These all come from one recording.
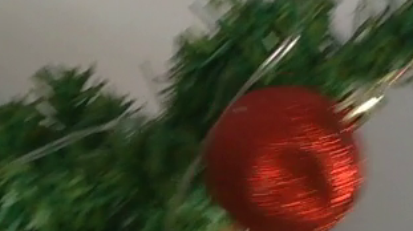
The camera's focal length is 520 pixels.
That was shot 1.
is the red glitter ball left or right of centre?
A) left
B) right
B)
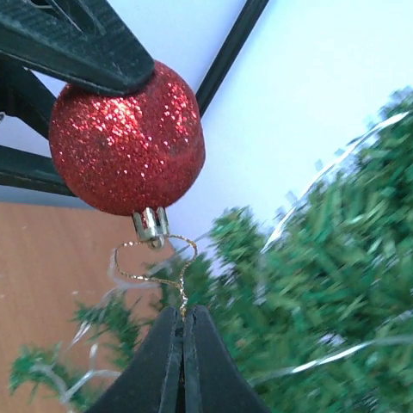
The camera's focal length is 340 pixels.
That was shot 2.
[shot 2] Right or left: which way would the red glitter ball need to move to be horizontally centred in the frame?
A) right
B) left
A)
